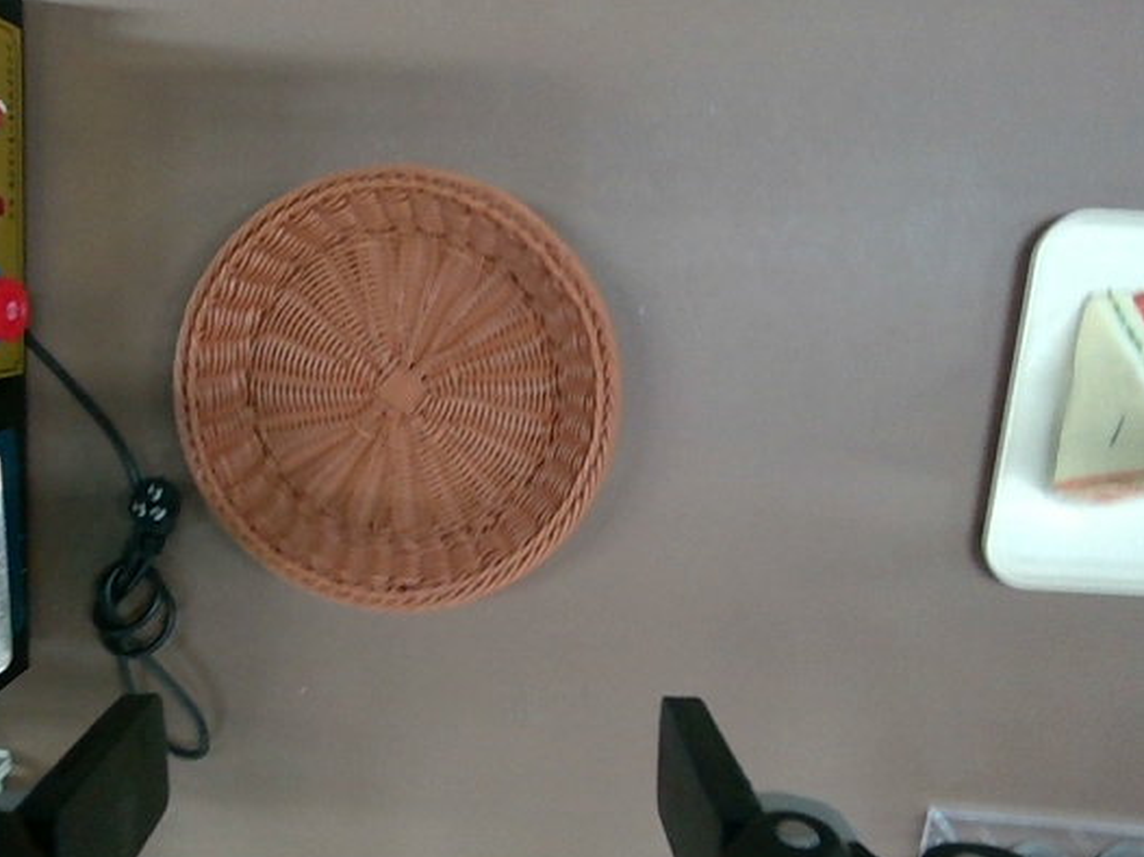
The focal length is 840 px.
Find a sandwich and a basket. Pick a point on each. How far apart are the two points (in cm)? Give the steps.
Sandwich: pixel (1110, 398), depth ≈ 55.9 cm
Basket: pixel (396, 387), depth ≈ 58.6 cm
Offset across the image ≈ 48.0 cm
Depth offset = 58.6 - 55.9 = 2.7 cm
Straight-line distance = √(offset across the image² + depth offset²) = √(48.0² + 2.7²) = 48.1 cm
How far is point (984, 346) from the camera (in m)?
0.588
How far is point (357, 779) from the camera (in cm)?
66.4
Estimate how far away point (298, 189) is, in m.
0.527
